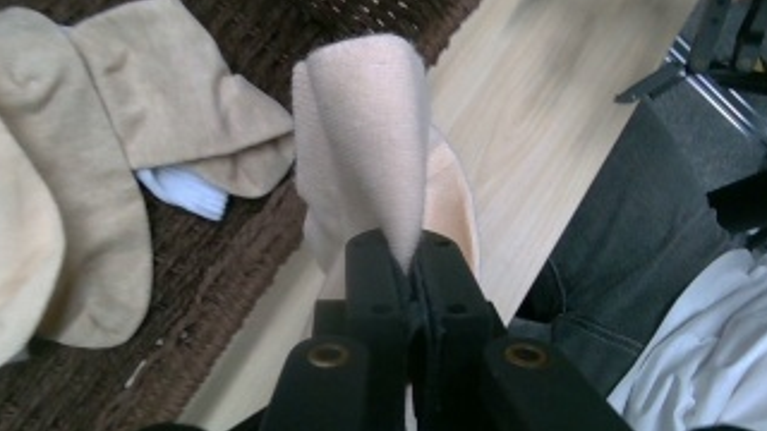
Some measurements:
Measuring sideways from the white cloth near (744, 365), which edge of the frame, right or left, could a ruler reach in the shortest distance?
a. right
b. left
a.
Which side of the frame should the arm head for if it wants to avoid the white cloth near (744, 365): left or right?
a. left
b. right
a.
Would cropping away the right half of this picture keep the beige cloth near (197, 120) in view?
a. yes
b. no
a.
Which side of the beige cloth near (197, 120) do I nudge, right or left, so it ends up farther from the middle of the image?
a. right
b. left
a.
